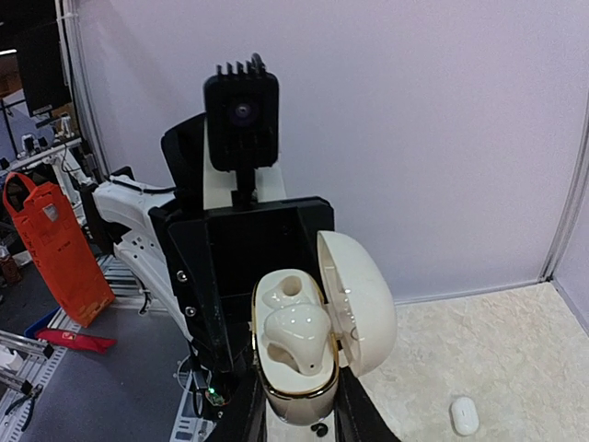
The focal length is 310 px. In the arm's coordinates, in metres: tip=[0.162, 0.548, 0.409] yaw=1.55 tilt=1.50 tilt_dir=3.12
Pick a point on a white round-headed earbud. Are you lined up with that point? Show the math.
White round-headed earbud: at (297, 329)
Where the gripper would land if lowered vertically: (299, 381)
Error right in the picture ~ 0.002 m
Error up in the picture ~ -0.003 m
Picture right, in the arm's axes = (cos(yaw), sin(yaw)) = (cos(1.55), sin(1.55)) = (0.021, 1.000)
Picture up, in the arm's axes = (-sin(yaw), cos(yaw)) = (-1.000, 0.021)
Move = error right * picture right + error up * picture up = 0.002 * (0.021, 1.000) + (-0.003) * (-1.000, 0.021) = (0.003, 0.002) m
Target = tip + move = (0.162, 0.548) + (0.003, 0.002) = (0.165, 0.550) m
Distance to move = sqrt(0.003**2 + 0.002**2) = 0.004 m
Lined up (within 0.02 m)? 0.004 < 0.02, so yes
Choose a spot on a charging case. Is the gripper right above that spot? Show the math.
Charging case: at (359, 306)
Where the gripper would land if lowered vertically: (299, 381)
Error right in the picture ~ 0.018 m
Error up in the picture ~ -0.002 m
Picture right, in the arm's axes = (cos(yaw), sin(yaw)) = (cos(1.55), sin(1.55)) = (0.021, 1.000)
Picture up, in the arm's axes = (-sin(yaw), cos(yaw)) = (-1.000, 0.021)
Move = error right * picture right + error up * picture up = 0.018 * (0.021, 1.000) + (-0.002) * (-1.000, 0.021) = (0.002, 0.018) m
Target = tip + move = (0.162, 0.548) + (0.002, 0.018) = (0.164, 0.566) m
Distance to move = sqrt(0.002**2 + 0.018**2) = 0.018 m
Lined up (within 0.02 m)? 0.018 < 0.02, so yes
